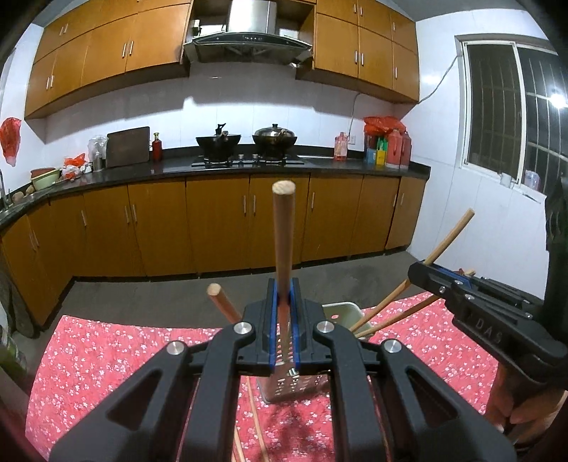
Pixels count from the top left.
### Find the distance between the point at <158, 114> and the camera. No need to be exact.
About 1.3 m.

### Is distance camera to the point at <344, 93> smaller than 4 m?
Yes.

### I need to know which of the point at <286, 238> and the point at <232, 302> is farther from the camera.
The point at <232, 302>.

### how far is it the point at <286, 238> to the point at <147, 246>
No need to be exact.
About 1.4 m.

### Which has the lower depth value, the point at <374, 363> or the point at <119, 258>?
The point at <374, 363>.

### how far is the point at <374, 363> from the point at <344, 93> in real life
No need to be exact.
About 2.1 m.

